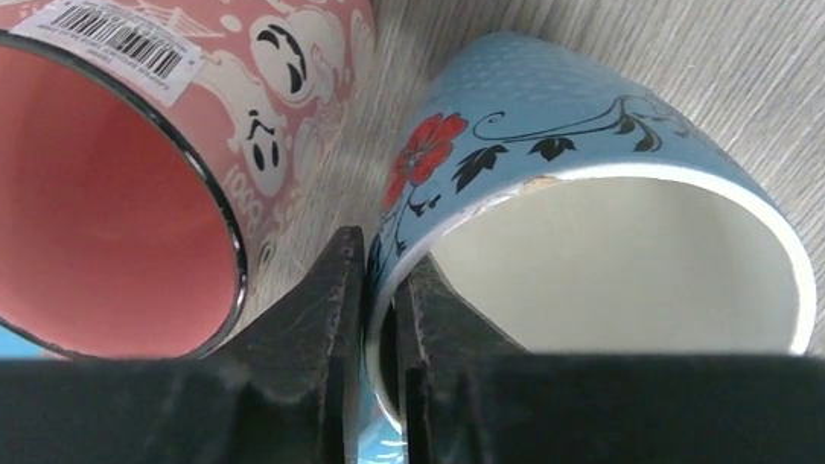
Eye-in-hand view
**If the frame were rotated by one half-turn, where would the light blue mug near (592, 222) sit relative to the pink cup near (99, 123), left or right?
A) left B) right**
A) left

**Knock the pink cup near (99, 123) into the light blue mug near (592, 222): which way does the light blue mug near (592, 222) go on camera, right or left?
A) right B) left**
A) right

